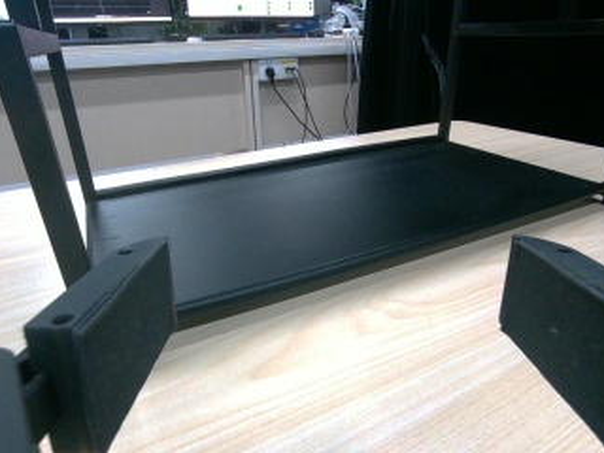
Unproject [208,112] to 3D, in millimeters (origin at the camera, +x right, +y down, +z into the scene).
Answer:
(-359, -439, 1579)

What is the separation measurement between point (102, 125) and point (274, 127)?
0.683 m

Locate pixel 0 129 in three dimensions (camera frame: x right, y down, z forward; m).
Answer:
(-0.921, -0.297, 1.251)

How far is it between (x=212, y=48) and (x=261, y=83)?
0.784 ft

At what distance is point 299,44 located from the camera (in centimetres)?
167.7

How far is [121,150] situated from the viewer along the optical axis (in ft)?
4.785

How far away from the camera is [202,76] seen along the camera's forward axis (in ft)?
4.973

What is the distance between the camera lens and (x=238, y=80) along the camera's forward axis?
159.7 cm

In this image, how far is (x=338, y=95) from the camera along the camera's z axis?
1.888 m

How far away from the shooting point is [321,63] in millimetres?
1778

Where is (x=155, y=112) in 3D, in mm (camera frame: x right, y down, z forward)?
(-525, -410, 1474)

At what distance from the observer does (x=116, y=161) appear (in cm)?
146.3

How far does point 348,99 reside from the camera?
75.91 inches

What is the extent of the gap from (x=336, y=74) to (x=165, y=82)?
0.771m

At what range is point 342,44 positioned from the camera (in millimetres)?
1756
